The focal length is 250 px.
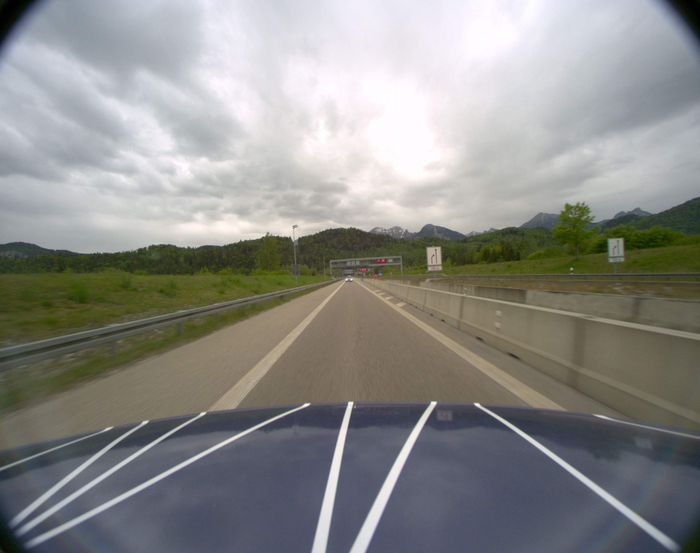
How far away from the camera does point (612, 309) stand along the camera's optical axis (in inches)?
243

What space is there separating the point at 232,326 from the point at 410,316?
669cm

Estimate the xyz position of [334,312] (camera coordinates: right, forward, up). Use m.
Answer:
(-0.79, 11.41, -1.55)

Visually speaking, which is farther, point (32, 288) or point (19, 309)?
point (32, 288)

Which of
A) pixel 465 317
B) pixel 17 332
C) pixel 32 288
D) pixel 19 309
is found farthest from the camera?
pixel 32 288

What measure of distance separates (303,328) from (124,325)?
6.82 meters

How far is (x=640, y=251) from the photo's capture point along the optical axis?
24.4 m

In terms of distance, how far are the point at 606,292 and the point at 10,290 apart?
19810 mm

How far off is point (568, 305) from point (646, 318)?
1990mm

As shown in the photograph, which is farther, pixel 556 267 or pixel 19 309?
pixel 556 267

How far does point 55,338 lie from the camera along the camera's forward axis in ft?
23.1

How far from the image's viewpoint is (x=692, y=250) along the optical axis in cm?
2015

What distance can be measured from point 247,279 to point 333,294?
44.4 ft

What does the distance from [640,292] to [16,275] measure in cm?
2229

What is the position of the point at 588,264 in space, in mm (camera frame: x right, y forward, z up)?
(26421, 27340, 1664)

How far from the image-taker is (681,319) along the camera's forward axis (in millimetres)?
4820

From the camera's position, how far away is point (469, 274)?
50002mm

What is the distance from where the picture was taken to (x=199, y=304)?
1438 centimetres

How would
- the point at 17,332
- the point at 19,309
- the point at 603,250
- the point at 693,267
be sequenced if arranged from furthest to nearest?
the point at 603,250 > the point at 693,267 > the point at 19,309 > the point at 17,332

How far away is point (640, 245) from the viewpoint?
2701 centimetres

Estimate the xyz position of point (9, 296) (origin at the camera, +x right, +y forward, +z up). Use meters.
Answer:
(-11.76, 8.45, -0.60)

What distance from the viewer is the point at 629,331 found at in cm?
562

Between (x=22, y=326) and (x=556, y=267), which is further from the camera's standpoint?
(x=556, y=267)
